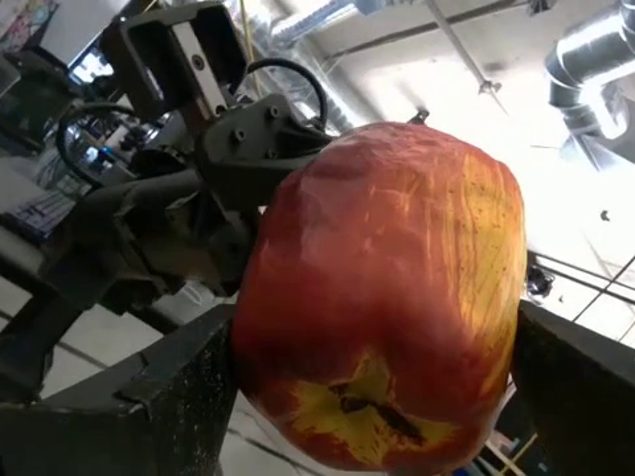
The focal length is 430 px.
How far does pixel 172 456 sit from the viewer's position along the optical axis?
0.221ft

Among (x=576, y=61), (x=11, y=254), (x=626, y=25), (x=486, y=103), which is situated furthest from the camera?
(x=486, y=103)

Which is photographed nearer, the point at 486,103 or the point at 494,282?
the point at 494,282

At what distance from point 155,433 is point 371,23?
156.87 inches

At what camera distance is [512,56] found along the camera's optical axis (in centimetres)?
286.8

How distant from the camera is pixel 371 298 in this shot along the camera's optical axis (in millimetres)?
80

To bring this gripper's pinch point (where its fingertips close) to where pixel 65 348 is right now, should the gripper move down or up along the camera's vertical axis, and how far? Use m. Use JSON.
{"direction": "down", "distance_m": 0.644}

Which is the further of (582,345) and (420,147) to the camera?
(420,147)

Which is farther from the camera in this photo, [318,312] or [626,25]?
[626,25]

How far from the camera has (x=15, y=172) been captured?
1402 millimetres

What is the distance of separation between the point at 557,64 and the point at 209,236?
2423mm

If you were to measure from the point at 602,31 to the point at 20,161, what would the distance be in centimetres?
414.3

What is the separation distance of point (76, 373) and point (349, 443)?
2.87 meters

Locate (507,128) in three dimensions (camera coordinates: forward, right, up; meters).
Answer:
(3.417, 1.545, 0.887)

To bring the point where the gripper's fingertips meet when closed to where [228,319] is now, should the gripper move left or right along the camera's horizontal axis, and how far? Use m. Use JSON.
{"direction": "left", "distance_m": 0.035}

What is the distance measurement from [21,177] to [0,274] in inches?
22.48

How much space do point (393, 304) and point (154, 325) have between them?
1118 millimetres

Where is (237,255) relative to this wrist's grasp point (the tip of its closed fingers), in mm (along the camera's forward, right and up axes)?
(95, -53, 11)

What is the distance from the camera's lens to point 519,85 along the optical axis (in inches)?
118.48

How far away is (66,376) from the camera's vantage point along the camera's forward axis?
2.42 metres

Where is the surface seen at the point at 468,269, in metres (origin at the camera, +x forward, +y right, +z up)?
(0.084, 0.030, -0.006)

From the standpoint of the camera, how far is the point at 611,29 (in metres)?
1.77

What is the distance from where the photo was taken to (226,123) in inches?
6.82

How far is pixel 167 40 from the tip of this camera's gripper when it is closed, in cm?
13.9

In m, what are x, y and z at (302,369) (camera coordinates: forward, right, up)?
(0.083, -0.003, -0.025)

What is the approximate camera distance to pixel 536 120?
315.9 cm

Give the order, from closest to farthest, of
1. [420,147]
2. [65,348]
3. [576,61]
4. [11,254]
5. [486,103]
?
[420,147]
[11,254]
[576,61]
[65,348]
[486,103]
